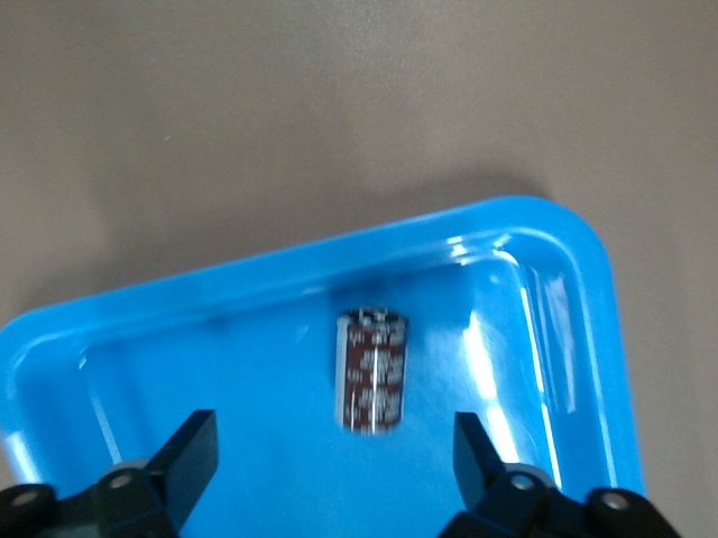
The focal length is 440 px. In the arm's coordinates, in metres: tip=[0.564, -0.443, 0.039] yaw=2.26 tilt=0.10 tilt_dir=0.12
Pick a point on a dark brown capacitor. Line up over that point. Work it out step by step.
Dark brown capacitor: pixel (373, 370)
Where the gripper would land: (340, 415)
Error right in the picture: about 0.014 m
Error up in the picture: about 0.022 m
Picture right, in the arm's axes = (cos(yaw), sin(yaw)) = (cos(2.26), sin(2.26)) = (-0.636, 0.772)
Picture up, in the arm's axes = (-sin(yaw), cos(yaw)) = (-0.772, -0.636)
Move = error right * picture right + error up * picture up = 0.014 * (-0.636, 0.772) + 0.022 * (-0.772, -0.636) = (-0.026, -0.003) m
New position = tip + move = (0.564, -0.443) + (-0.026, -0.003) = (0.538, -0.446) m
Length of the move = sqrt((-0.026)^2 + (-0.003)^2) = 0.026 m
Lined up already (within 0.02 m)? 0.026 >= 0.02, so no
